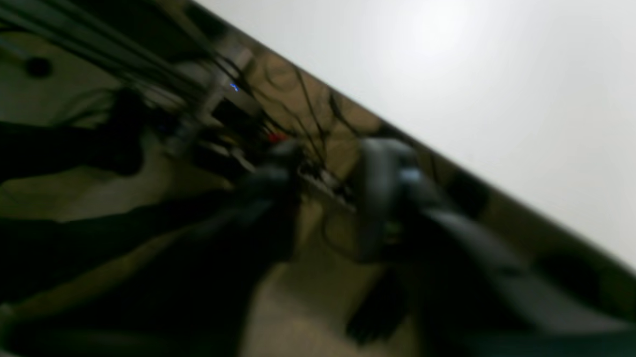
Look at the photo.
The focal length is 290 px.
Looking at the spot at pixel column 409, row 95 and the spot at pixel column 141, row 196, what sits nearer the lens is the spot at pixel column 409, row 95.
Measured from the camera, the spot at pixel column 526, row 179 is 8.0 in away.
The spot at pixel column 582, row 191 appears at a camera distance of 7.9 in.
The spot at pixel column 582, row 22 has a depth from the camera of 7.9 in.
The spot at pixel column 526, row 179 and the spot at pixel column 582, row 22 sit about 4.8 in from each other.
The camera sees the spot at pixel column 548, row 86 at a depth of 8.0 in.
The estimated depth of the spot at pixel column 452, row 119 from the camera is 8.3 in.
